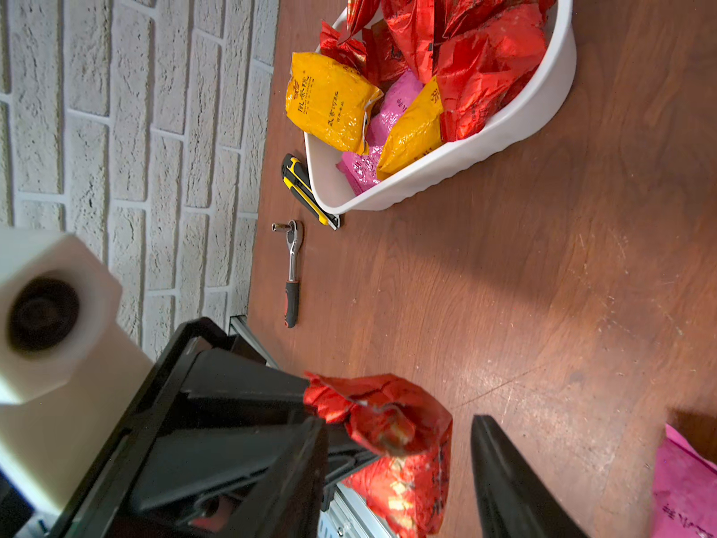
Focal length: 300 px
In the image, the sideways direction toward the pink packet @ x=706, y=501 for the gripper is right.
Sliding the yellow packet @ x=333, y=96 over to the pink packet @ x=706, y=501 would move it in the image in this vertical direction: down.
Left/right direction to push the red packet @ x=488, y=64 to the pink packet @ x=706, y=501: right.
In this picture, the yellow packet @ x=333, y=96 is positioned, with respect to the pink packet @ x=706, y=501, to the left.
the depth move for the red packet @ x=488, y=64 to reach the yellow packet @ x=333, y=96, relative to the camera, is farther
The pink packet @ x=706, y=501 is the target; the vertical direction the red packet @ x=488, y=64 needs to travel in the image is down.
